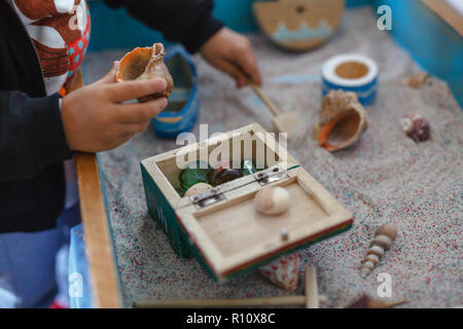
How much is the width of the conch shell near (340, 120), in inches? 2.4 inches
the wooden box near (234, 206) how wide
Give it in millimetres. 145 millimetres
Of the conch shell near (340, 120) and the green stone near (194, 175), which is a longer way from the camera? the conch shell
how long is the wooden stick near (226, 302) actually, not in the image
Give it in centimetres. 18.4 centimetres
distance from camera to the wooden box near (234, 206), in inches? 28.3 inches
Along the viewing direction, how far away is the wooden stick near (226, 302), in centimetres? 70.9 centimetres
